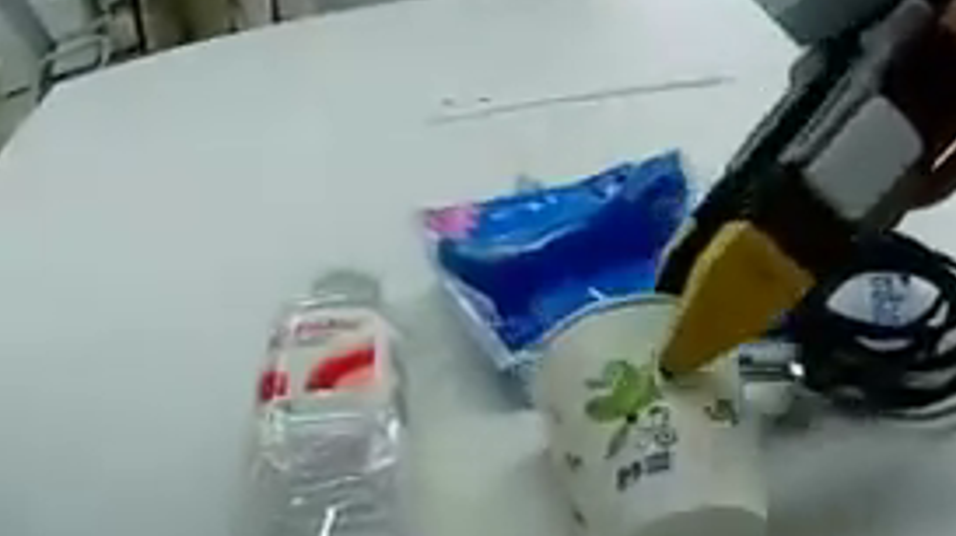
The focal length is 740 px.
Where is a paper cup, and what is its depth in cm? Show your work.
Pixel: (656, 460)
Endpoints: (560, 479), (752, 424)
Size in the image = sqrt((752 - 560)^2 + (479 - 424)^2) = 200 px
Actual size ≈ 6.1 cm
Depth = focal length * actual size / size in the image = 740 * 6.1 / 200 = 22.6 cm
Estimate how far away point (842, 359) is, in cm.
29.3
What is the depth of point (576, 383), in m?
0.23
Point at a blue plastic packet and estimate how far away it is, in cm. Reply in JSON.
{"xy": [523, 257], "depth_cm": 30.9}
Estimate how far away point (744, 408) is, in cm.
22.8
